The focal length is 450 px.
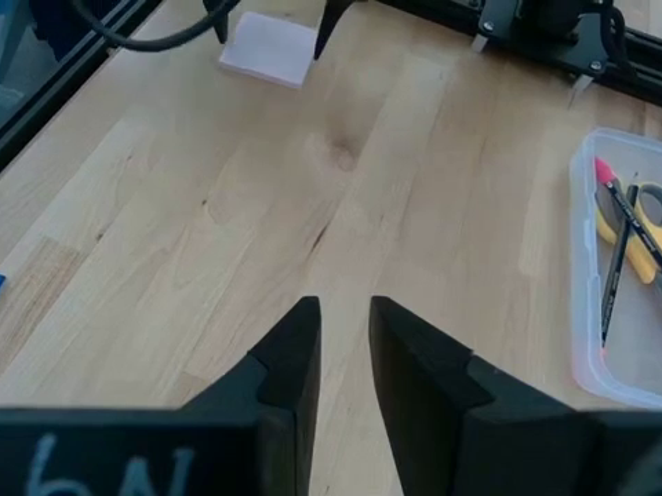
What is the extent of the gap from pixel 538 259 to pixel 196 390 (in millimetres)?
266

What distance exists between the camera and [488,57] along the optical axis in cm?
45.4

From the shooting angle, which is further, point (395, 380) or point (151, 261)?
point (151, 261)

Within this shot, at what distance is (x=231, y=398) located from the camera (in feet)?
0.199

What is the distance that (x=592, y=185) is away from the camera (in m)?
0.363

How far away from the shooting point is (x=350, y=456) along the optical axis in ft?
0.858

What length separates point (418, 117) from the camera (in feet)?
1.306

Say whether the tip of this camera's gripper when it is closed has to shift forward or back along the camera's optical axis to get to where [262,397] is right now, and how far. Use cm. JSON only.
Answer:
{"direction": "back", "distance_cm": 4.8}

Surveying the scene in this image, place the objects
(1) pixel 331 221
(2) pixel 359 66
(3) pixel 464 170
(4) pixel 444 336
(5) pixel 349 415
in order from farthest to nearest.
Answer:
(2) pixel 359 66
(3) pixel 464 170
(1) pixel 331 221
(5) pixel 349 415
(4) pixel 444 336

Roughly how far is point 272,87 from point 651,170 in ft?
1.108

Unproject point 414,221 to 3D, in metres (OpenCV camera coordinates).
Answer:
(0.063, -0.021, 0.347)

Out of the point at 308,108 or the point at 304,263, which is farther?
the point at 308,108

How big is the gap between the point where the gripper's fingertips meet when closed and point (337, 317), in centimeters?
19.2

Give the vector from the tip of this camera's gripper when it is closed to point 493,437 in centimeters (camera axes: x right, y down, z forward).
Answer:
(1.6, 0.4, -5.6)

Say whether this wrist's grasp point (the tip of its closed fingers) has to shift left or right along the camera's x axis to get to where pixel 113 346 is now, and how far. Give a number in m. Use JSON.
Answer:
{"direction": "left", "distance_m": 0.137}

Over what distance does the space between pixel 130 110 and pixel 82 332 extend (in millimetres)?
185

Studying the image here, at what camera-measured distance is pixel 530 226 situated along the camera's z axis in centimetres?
36.3

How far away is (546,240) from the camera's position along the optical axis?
0.359 metres

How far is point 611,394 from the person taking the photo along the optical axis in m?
0.296

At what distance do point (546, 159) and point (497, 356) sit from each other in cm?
19.4

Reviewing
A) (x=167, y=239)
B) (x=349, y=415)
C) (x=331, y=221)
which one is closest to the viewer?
(x=349, y=415)

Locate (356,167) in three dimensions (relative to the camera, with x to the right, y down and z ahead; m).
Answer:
(0.020, -0.065, 0.361)

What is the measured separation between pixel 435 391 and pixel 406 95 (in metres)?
0.379

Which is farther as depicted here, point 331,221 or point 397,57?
point 397,57

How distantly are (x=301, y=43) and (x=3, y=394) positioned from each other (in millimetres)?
366

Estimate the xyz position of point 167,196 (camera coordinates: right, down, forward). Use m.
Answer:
(-0.121, -0.038, 0.319)

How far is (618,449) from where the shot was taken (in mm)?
36
